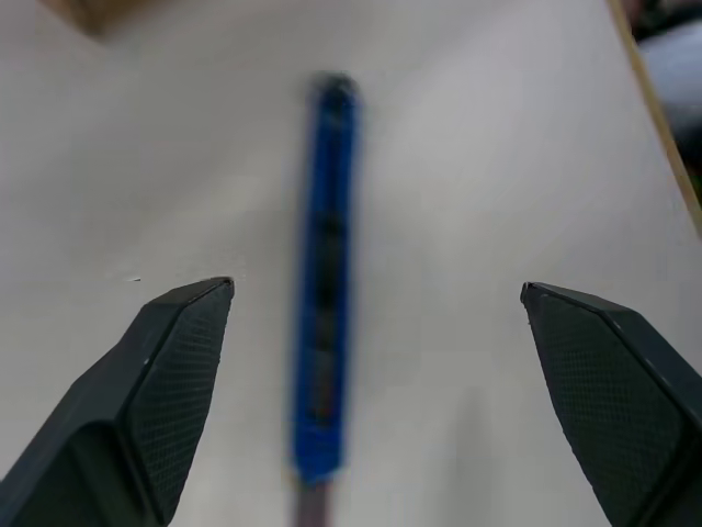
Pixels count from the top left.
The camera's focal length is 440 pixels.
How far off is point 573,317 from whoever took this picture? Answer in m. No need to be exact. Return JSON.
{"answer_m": 0.08}
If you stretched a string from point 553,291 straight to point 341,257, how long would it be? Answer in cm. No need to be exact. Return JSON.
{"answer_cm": 7}
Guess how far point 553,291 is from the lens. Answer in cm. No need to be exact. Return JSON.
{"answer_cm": 9}
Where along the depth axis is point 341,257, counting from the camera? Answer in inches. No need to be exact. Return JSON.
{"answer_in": 5}
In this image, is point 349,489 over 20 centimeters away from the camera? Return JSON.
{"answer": false}
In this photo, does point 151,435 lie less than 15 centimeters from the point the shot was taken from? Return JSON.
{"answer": true}
